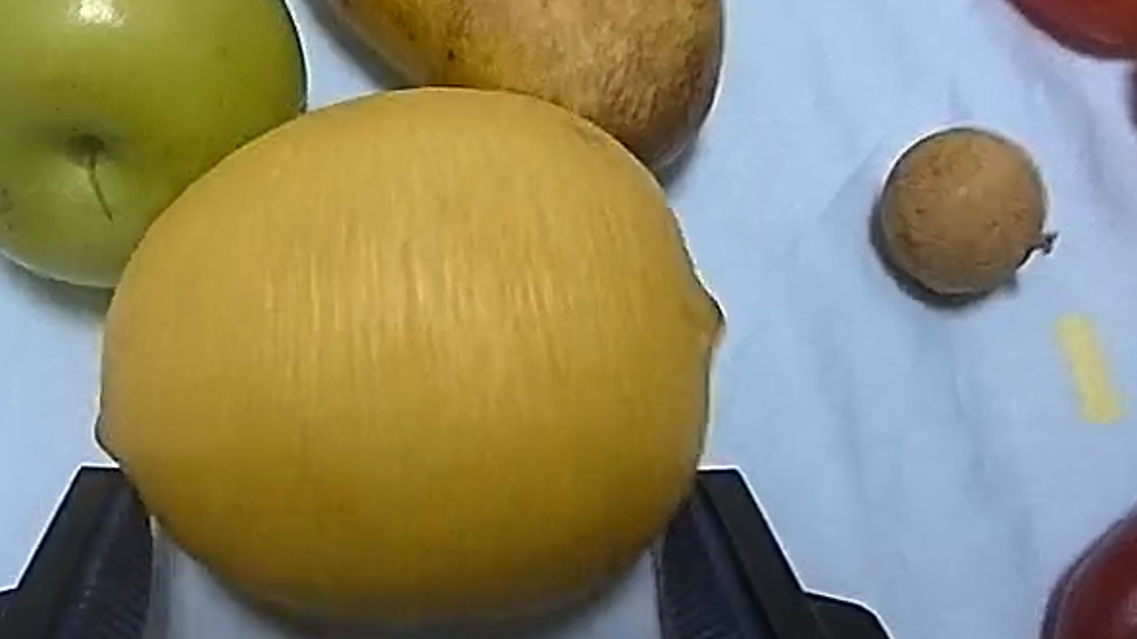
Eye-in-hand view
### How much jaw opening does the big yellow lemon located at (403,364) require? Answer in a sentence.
The width across the big yellow lemon located at (403,364) works out to 2.3 inches.

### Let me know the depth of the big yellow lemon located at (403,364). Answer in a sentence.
From the lens, the big yellow lemon located at (403,364) is about 3.8 inches away.

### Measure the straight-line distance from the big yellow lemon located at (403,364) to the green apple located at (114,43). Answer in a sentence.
The real-world distance between the big yellow lemon located at (403,364) and the green apple located at (114,43) is approximately 2.0 inches.

